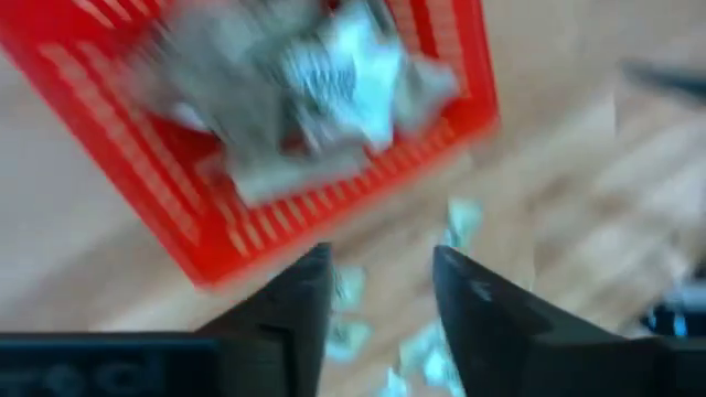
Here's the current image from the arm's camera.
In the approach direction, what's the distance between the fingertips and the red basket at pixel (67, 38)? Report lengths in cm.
2.9 cm
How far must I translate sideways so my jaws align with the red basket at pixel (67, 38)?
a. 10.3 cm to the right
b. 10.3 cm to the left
b. 10.3 cm to the left
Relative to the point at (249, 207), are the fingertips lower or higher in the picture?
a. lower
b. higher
a. lower
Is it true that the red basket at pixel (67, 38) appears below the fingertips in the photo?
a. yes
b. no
b. no
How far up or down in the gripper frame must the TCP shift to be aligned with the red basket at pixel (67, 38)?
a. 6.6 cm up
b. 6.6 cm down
a. 6.6 cm up
